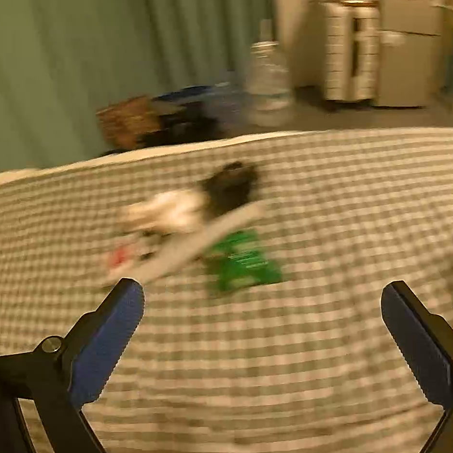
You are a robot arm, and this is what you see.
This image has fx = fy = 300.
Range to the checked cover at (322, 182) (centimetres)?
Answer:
41.1 cm from the camera.
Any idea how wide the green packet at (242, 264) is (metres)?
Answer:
0.065 m
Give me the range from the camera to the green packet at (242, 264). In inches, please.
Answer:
Roughly 12.4 in.
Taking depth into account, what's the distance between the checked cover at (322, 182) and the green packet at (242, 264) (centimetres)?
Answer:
It comes to 16.9 cm.
